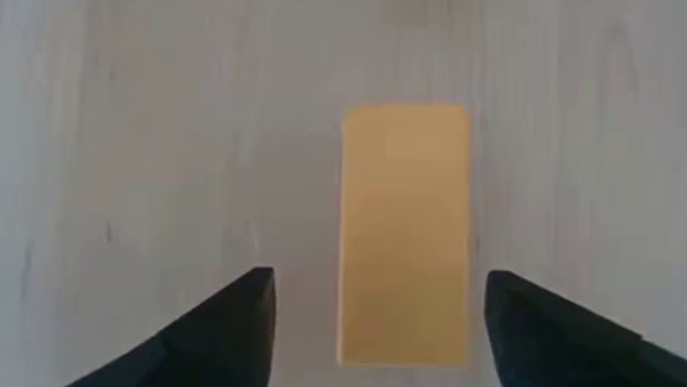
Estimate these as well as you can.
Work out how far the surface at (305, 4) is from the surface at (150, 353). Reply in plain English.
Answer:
Straight-line distance, the surface at (305, 4) to the surface at (150, 353): 119 millimeters.
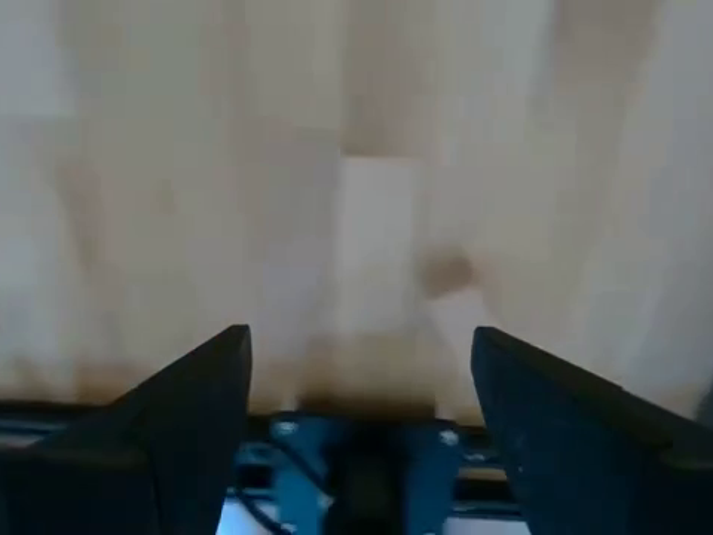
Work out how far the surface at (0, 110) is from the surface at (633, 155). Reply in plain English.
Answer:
Straight-line distance, the surface at (0, 110) to the surface at (633, 155): 330 millimeters.
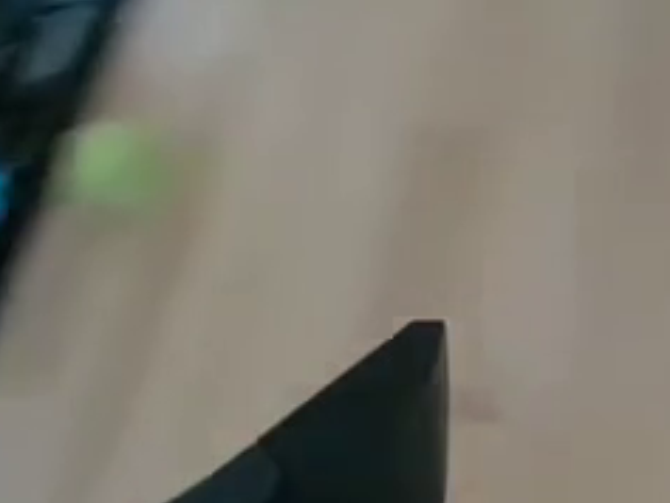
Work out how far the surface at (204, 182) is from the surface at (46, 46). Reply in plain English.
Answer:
Straight-line distance, the surface at (204, 182) to the surface at (46, 46): 139 millimeters.
